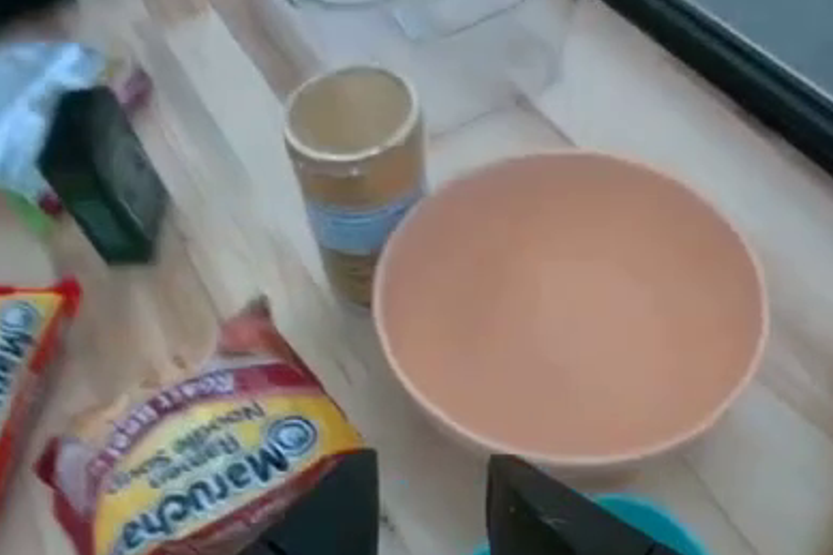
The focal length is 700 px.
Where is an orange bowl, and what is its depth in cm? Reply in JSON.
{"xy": [572, 324], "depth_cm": 33.3}
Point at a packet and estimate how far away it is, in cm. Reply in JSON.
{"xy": [178, 468], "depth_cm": 27.4}
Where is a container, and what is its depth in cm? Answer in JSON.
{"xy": [463, 31], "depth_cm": 36.8}
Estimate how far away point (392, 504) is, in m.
0.314
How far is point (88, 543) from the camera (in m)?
0.283
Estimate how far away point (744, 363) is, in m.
0.247
